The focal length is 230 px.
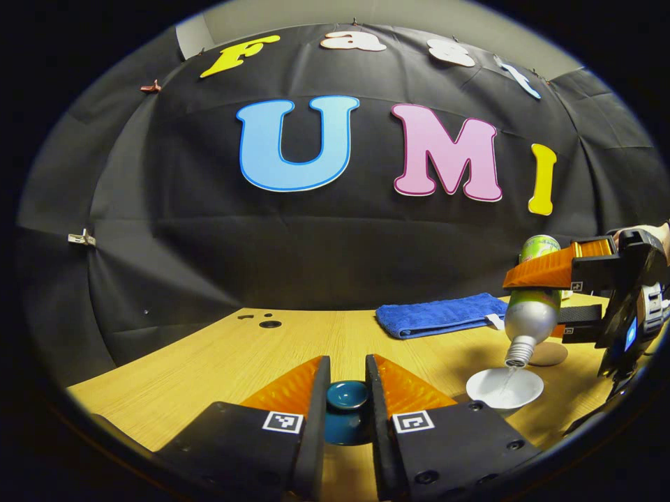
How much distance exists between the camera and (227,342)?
0.357 metres

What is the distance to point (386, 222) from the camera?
1.822ft

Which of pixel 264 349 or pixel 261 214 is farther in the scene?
pixel 261 214

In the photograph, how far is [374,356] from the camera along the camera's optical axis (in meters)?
0.130

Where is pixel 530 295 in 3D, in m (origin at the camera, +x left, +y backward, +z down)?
(-0.189, -0.151, 0.048)

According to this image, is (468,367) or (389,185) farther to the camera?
(389,185)

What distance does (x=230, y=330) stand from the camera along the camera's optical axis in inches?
16.89

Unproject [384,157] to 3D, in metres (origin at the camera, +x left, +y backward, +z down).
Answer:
(-0.124, -0.522, -0.274)

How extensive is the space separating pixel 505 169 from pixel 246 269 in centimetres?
85.7

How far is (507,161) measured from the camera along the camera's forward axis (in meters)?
0.506

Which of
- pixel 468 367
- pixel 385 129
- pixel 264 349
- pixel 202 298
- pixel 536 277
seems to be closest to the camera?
pixel 536 277

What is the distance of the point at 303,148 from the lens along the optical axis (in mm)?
509

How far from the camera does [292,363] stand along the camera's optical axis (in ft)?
0.977

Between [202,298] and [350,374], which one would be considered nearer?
[350,374]

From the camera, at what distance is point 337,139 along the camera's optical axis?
50.6 centimetres

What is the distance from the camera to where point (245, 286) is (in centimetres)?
58.6

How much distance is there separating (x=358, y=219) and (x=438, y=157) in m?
0.301

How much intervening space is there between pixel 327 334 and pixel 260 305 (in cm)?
25.9

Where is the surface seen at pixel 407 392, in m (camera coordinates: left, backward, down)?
(-0.034, -0.083, 0.078)

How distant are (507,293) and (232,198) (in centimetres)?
93.8

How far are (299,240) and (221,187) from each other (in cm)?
27.1

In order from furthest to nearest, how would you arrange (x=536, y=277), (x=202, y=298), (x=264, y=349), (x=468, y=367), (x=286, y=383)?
(x=202, y=298)
(x=264, y=349)
(x=468, y=367)
(x=536, y=277)
(x=286, y=383)

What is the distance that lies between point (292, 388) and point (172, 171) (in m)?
0.705
